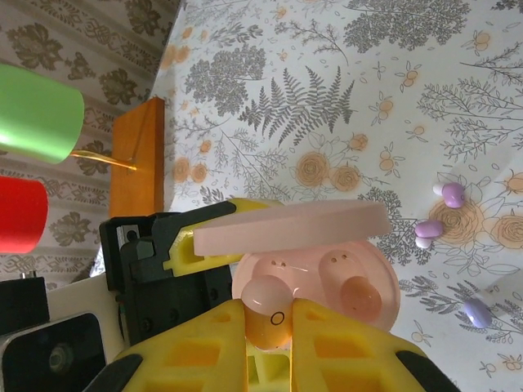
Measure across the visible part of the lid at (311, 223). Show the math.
Physical size ≈ 5.3 cm
Opposite edges: (194, 239), (386, 214)
Size in pixels = √((386 − 194)² + (239 − 214)²) = 194 px
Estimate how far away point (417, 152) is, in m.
0.297
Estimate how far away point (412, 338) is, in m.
0.272
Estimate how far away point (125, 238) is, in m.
0.153
